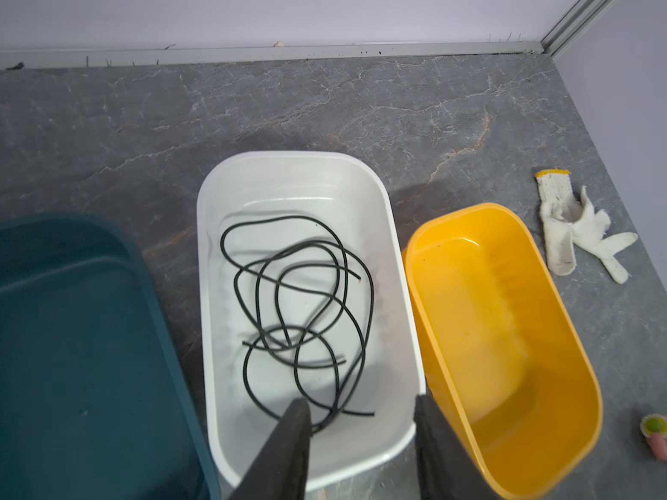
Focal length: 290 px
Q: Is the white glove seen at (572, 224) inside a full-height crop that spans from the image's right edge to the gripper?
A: yes
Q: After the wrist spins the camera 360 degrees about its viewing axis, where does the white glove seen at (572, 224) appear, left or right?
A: right
